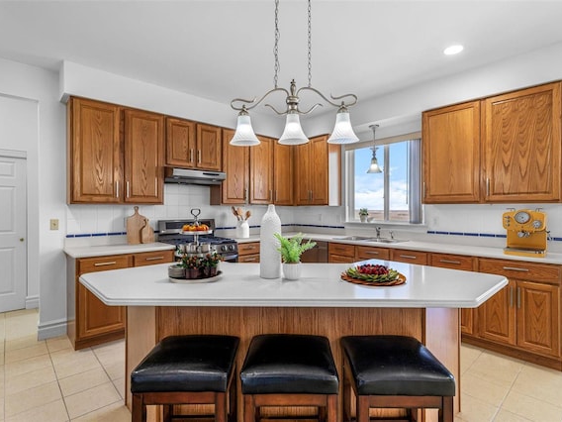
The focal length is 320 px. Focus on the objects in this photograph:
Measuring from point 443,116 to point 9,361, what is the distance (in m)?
4.80

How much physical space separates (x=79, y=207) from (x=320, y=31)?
2.99 metres

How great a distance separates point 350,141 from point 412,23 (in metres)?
1.20

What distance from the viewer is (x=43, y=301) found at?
327 centimetres

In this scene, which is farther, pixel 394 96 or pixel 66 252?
pixel 394 96

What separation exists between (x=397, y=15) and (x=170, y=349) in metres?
2.66

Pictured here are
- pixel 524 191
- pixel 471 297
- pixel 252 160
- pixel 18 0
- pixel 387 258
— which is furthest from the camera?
pixel 252 160

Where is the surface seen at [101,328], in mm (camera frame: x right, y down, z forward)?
(-1738, 1134, 3104)

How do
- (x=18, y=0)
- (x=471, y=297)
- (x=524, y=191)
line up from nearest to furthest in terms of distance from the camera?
(x=471, y=297) < (x=18, y=0) < (x=524, y=191)

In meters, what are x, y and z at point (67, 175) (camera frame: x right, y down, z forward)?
(-2.17, -0.36, 3.26)

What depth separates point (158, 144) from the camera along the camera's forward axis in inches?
147

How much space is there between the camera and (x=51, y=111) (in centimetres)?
334

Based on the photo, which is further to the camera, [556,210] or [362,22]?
[556,210]

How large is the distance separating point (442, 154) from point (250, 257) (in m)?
2.58

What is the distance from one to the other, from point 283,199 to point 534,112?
319 centimetres

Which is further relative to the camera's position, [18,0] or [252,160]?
[252,160]

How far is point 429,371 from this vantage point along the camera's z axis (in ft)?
4.34

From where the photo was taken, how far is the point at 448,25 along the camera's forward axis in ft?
8.20

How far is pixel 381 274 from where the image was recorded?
1784mm

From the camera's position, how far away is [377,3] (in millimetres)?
2246

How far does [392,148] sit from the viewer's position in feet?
14.6

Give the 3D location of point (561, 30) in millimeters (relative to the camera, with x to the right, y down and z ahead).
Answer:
(2250, -1449, 2572)

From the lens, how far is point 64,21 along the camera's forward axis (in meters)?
2.48
